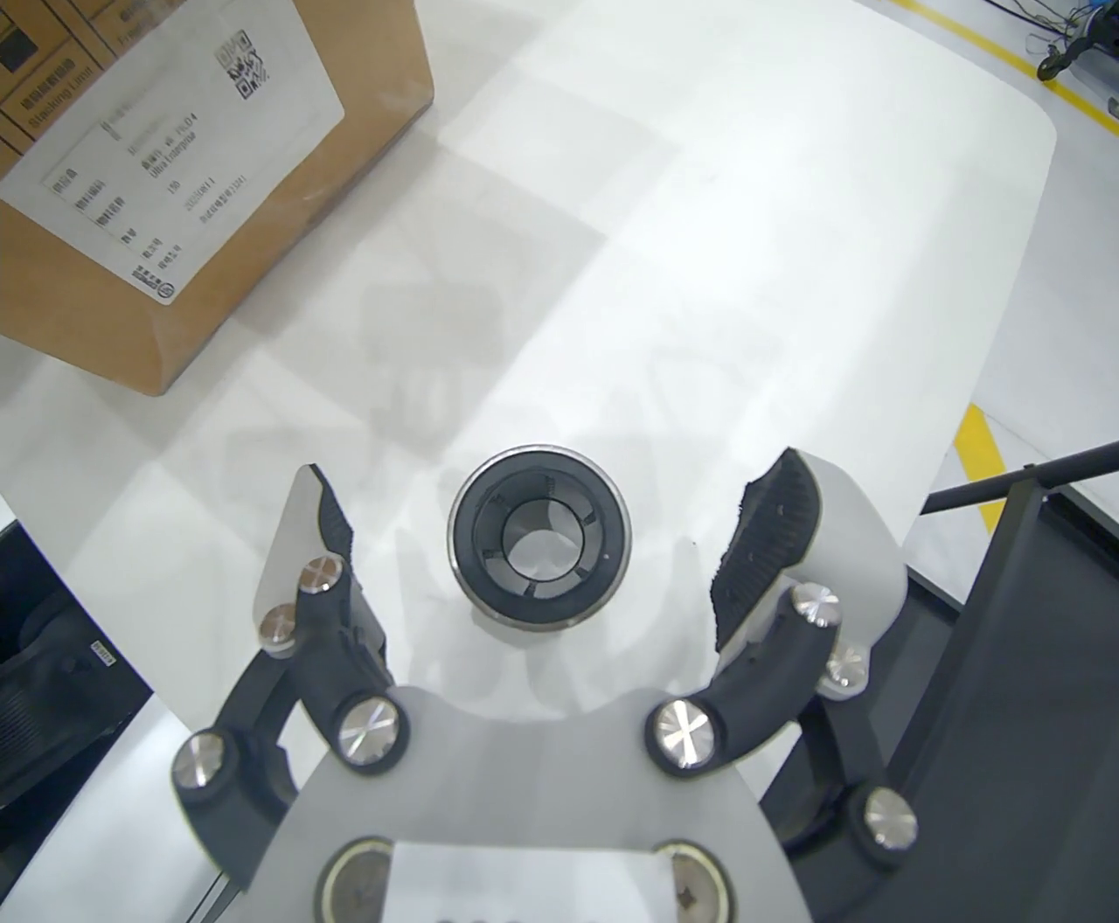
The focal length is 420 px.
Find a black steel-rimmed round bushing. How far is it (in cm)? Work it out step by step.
Pixel: (561, 479)
Edges: (539, 445), (539, 630)
Span in pixels = 630 - 445 = 185 px
True span ≈ 5.0 cm
Depth = focal length × true span / span in pixels = 420 × 5.0 / 185 = 11.4 cm
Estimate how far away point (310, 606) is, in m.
0.080
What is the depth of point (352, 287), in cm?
21.6
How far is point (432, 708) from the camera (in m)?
0.062
